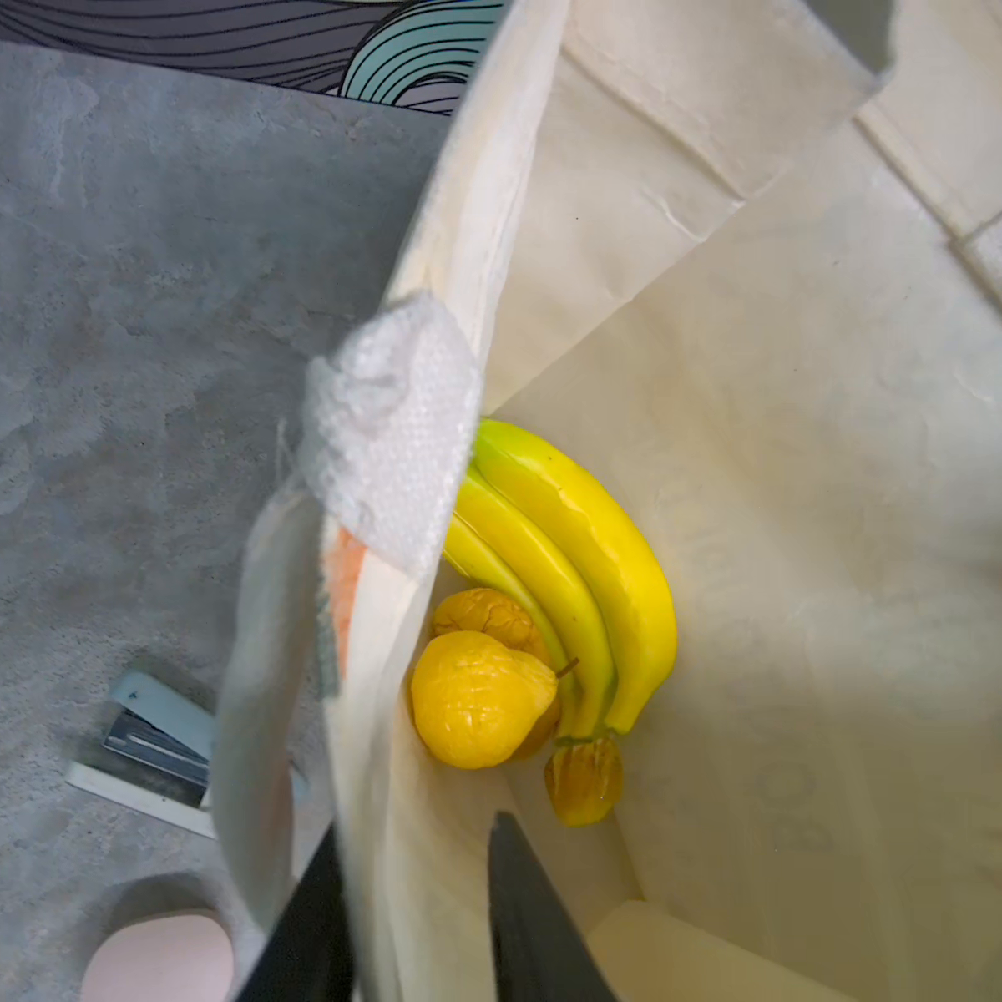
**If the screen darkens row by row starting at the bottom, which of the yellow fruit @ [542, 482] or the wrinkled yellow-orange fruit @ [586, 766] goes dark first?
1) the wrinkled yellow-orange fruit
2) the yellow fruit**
1)

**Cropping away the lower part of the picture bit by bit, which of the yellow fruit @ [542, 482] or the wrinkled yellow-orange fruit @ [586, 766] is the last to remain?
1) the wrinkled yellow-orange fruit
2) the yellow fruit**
2)

